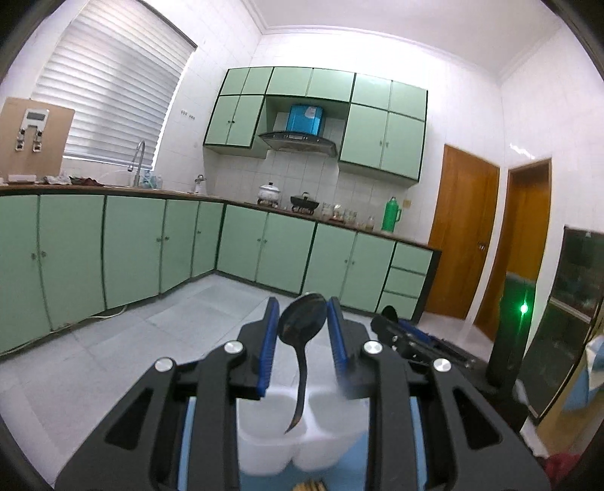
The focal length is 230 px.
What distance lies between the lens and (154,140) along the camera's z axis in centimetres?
162.5

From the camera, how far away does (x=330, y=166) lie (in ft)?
8.28

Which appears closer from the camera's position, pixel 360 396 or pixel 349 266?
pixel 360 396

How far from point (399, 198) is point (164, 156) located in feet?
8.23

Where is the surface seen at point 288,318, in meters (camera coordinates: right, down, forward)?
(-0.007, 0.038, 0.120)

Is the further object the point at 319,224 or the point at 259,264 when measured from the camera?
the point at 259,264

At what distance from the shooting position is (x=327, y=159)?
2.52 meters

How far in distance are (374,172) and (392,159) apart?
246 millimetres

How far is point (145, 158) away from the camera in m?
1.60

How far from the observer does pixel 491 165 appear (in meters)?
2.10

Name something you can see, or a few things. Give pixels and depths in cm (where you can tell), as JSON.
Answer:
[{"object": "wooden chopsticks", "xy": [312, 484]}, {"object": "metal spoon", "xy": [302, 340], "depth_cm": 11.8}, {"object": "white two-part container", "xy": [321, 450]}]

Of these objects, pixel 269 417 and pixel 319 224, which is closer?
pixel 269 417

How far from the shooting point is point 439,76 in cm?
206.1

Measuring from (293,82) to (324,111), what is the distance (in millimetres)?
492

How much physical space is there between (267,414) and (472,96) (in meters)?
3.73

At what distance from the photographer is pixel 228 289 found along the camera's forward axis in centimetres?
205.2

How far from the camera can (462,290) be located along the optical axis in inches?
94.03

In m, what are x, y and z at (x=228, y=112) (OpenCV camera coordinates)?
(-0.839, -1.535, 2.219)
